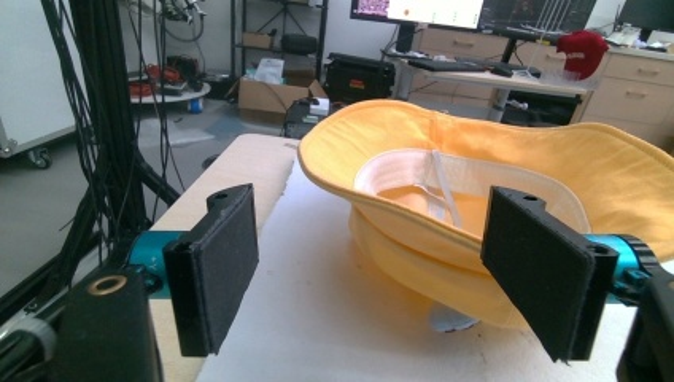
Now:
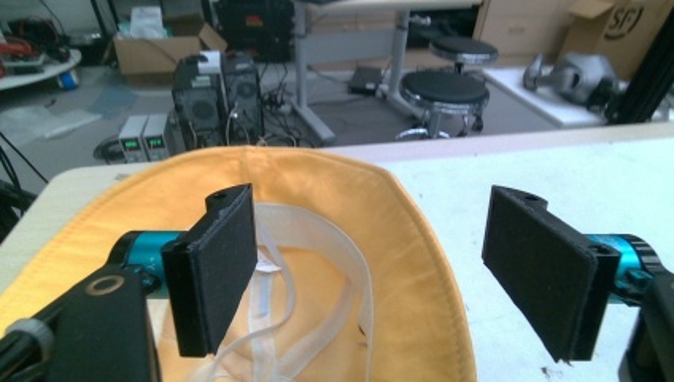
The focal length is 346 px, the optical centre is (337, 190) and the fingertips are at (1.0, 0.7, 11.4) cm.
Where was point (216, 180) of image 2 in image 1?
[414, 128]
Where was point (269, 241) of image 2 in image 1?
[445, 185]
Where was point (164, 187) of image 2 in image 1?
[367, 123]
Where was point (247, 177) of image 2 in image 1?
[433, 132]
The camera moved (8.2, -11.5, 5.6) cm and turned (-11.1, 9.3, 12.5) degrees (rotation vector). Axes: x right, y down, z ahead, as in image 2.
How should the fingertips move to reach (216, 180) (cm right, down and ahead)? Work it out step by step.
Match in image 1: (414, 128)
Lens distortion: small
Without the rotation = (414, 128) rotated by (11.1, -9.3, -12.5) degrees = (336, 48)
Disparity in y = 48 − 180 = -132 px
Pixels from centre = 48 − 190 = -142 px
Depth = (focal length × move down − pixels from centre × move ahead) / disparity = (346 × (-11.5) − (-142) × 5.6) / (-132) = (-3979 − (-795.2)) / (-132) = -3183.8 / (-132) = 24.1 cm
Right of the camera = (x − centre x) × depth / focal length = (216 − 337) × 24.1 / 346 = -8.4 cm
Down from the camera = (y − centre y) × depth / focal length = (180 − 190) × 24.1 / 346 = -0.7 cm
Offset = (right, down, depth) − fingertips = (-8.4, -0.7, 24.1) − (1.0, 0.7, 11.4) = (-9.4, -1.4, 12.7) cm
Between the fingers? no
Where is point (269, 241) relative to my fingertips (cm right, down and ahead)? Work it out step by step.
Match in image 1: (445, 185)
Lens distortion: small
Without the rotation = (445, 185) rotated by (11.1, -9.3, -12.5) degrees = (377, 101)
Disparity in y = 101 − 241 = -140 px
Pixels from centre = 101 − 190 = -89 px
Depth = (focal length × move down − pixels from centre × move ahead) / disparity = (346 × (-11.5) − (-89) × 5.6) / (-140) = (-3979 − (-498.4)) / (-140) = -3480.6 / (-140) = 24.9 cm
Right of the camera = (x − centre x) × depth / focal length = (269 − 337) × 24.9 / 346 = -4.9 cm
Down from the camera = (y − centre y) × depth / focal length = (241 − 190) × 24.9 / 346 = 3.7 cm
Offset = (right, down, depth) − fingertips = (-4.9, 3.7, 24.9) − (1.0, 0.7, 11.4) = (-5.9, 3.0, 13.5) cm
Between the fingers? no
